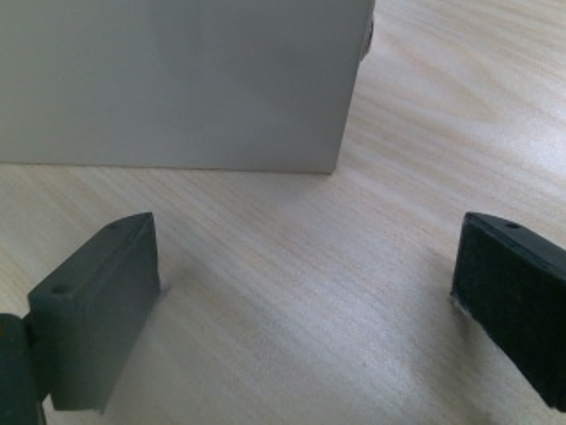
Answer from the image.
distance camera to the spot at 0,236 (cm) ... 11
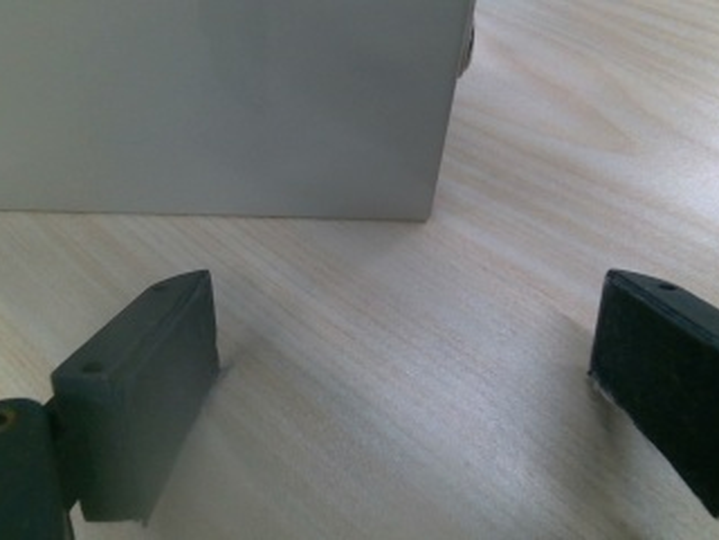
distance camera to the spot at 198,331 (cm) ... 8
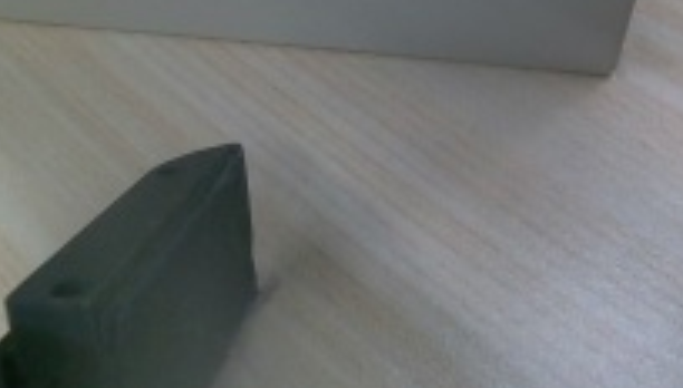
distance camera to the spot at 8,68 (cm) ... 14
